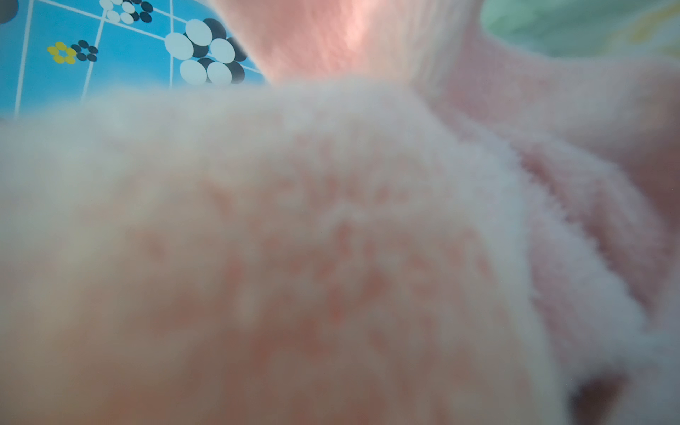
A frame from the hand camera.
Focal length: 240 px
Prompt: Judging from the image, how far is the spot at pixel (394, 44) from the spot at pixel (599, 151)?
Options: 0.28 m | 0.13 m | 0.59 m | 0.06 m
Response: 0.06 m

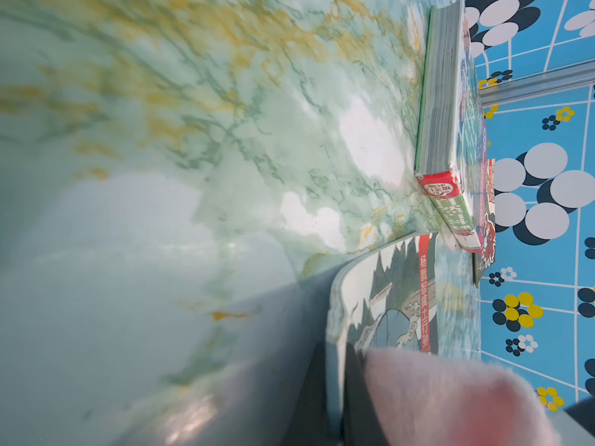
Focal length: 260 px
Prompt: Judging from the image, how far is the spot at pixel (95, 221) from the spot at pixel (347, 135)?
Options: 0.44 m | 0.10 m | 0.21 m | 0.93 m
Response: 0.10 m

